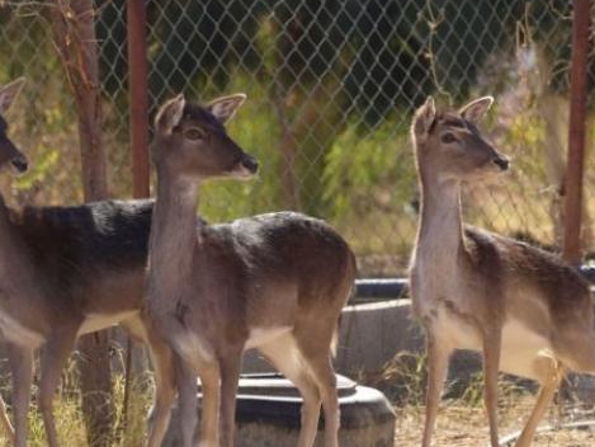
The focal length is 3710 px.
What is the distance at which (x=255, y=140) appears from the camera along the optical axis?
76.1ft

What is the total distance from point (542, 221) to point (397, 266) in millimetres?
982

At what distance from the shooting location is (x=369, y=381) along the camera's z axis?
19.9m

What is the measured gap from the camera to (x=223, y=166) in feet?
49.3

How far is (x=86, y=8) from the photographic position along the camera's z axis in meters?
17.2

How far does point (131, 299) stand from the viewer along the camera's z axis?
16254 mm

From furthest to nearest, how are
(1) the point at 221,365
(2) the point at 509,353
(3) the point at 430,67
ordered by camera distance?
(3) the point at 430,67 → (2) the point at 509,353 → (1) the point at 221,365

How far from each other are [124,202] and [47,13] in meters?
5.30

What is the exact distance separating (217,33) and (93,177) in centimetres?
561

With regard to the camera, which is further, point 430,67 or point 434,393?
point 430,67

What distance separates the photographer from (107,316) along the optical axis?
16.1 meters

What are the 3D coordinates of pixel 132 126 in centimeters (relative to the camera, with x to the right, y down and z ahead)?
(-77, -46, 1744)

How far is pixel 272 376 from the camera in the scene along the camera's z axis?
18.2 m

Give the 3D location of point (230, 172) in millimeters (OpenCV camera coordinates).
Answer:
(-272, -208, 15033)

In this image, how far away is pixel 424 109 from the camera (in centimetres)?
1665

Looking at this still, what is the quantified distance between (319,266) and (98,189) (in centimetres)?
172

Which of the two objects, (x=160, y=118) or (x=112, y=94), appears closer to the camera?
(x=160, y=118)

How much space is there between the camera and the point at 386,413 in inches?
667

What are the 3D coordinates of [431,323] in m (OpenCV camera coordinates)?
(0.60, 0.45, 16.60)

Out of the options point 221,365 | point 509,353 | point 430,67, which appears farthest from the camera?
point 430,67

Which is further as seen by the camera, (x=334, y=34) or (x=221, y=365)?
(x=334, y=34)

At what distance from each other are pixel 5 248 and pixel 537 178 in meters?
9.12

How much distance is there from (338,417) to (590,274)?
16.8 feet
